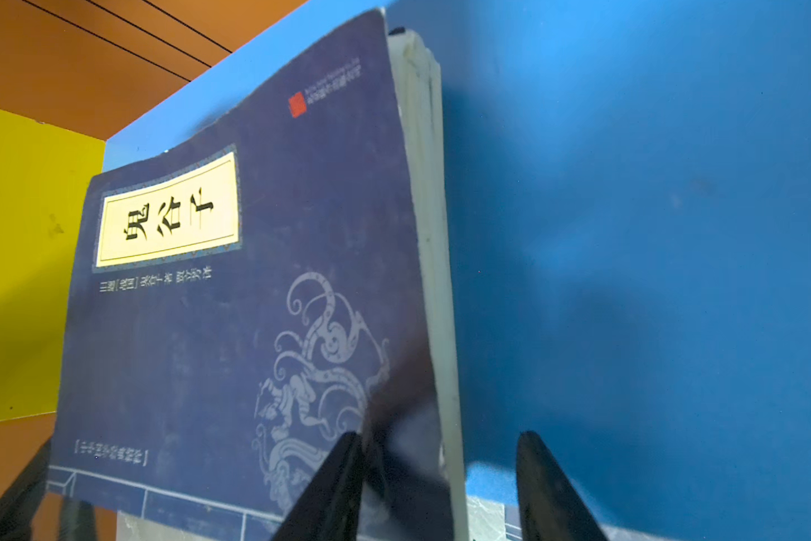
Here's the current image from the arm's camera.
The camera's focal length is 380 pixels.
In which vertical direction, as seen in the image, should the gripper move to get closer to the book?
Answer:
Up
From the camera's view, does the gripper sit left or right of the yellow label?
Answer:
Right
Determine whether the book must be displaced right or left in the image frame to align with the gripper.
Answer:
Right
